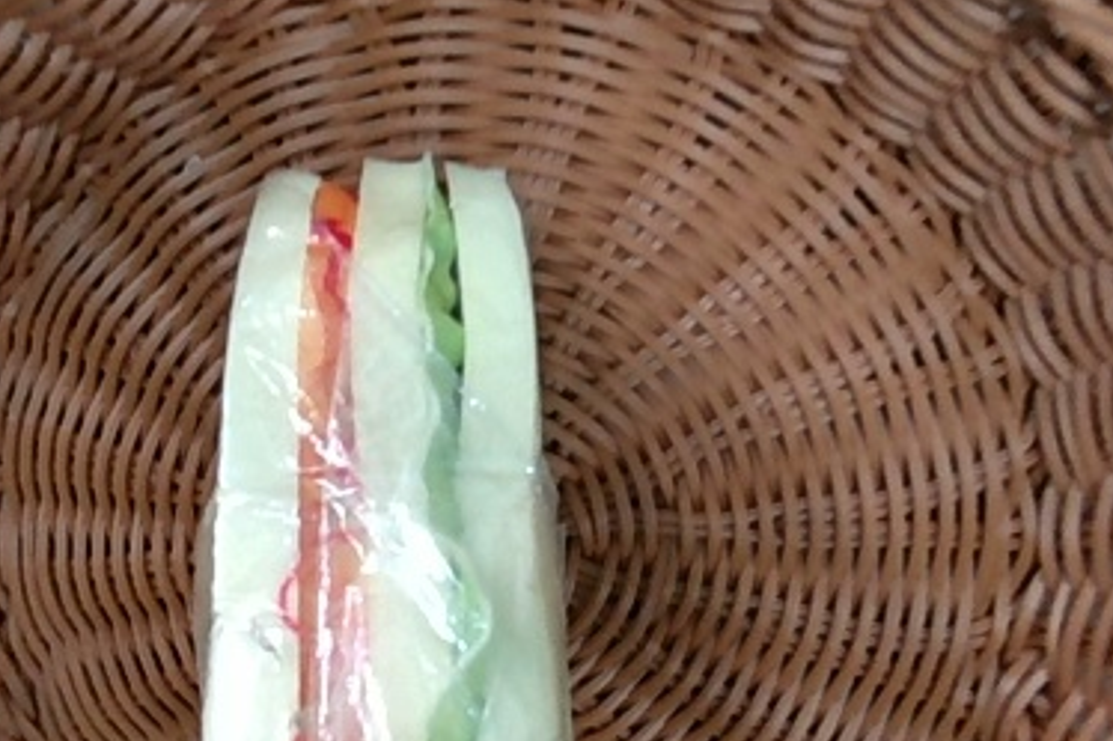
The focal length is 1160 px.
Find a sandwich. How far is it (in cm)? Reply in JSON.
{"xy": [382, 614], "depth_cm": 15.6}
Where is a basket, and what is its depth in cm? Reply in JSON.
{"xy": [915, 287], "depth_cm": 21.2}
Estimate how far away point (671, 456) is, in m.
0.228
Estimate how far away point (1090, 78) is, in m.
0.168
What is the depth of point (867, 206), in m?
0.213
